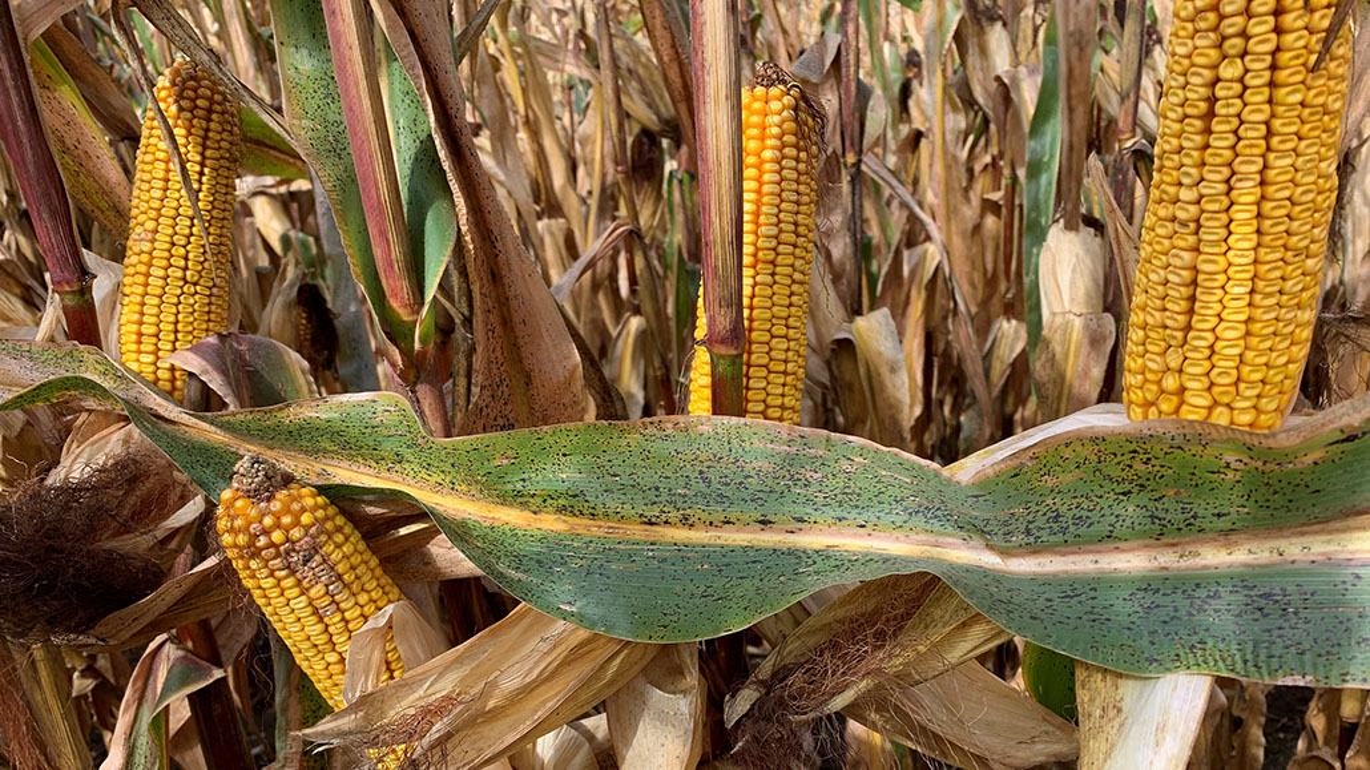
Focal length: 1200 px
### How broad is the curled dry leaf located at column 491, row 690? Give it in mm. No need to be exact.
To grasp the curled dry leaf located at column 491, row 690, the gripper must open about 48 millimeters.

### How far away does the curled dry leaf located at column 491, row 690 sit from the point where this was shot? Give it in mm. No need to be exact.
Seen from the camera, the curled dry leaf located at column 491, row 690 lies at a depth of 476 millimeters.

